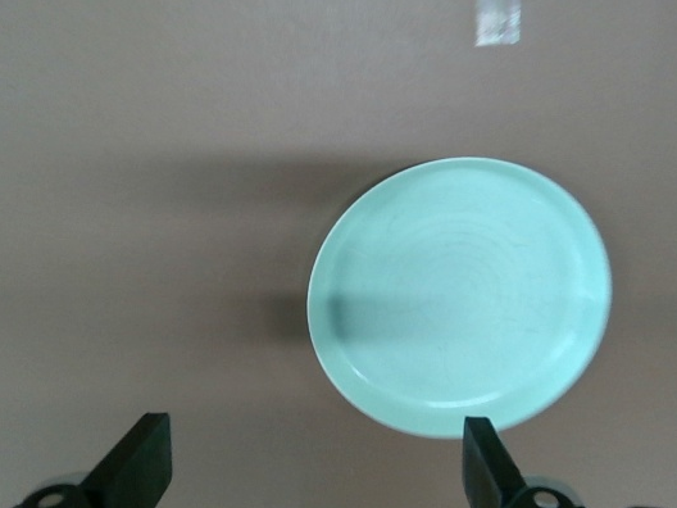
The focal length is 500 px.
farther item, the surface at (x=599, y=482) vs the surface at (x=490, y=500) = the surface at (x=599, y=482)
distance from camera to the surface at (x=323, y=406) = 14 inches
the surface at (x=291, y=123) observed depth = 11 inches
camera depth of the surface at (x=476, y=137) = 11 inches
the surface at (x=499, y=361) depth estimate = 13 inches
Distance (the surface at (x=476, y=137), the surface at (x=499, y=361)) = 6 inches
